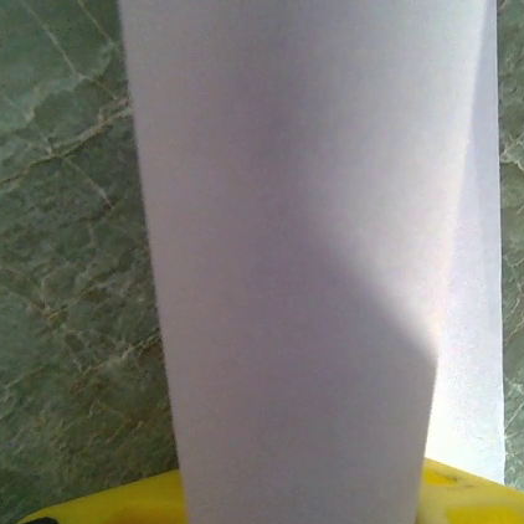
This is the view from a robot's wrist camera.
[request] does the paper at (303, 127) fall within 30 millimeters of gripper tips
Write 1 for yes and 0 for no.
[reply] 0
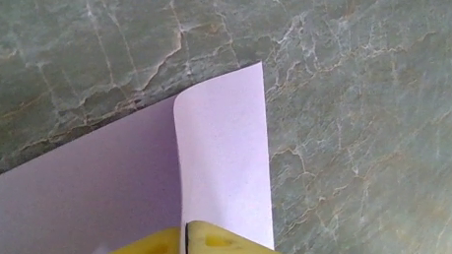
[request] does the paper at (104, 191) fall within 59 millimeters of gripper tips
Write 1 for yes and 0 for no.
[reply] 1
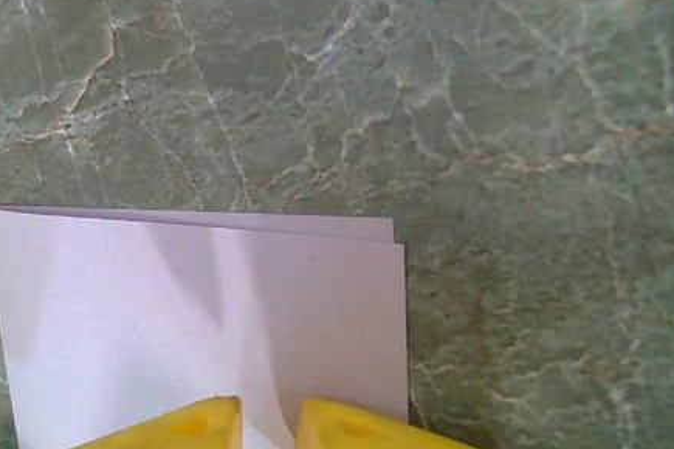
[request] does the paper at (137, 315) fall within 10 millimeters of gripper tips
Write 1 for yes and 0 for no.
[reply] 0
